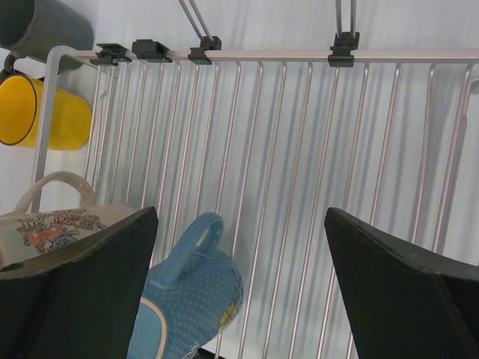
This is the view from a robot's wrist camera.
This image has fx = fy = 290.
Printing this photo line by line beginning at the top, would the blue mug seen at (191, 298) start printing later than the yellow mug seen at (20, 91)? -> Yes
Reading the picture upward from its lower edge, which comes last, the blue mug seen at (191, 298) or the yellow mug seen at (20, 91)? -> The yellow mug
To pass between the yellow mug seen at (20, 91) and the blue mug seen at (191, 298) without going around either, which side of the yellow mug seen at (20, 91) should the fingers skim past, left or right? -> Right
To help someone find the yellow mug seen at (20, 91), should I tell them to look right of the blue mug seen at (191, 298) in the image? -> No
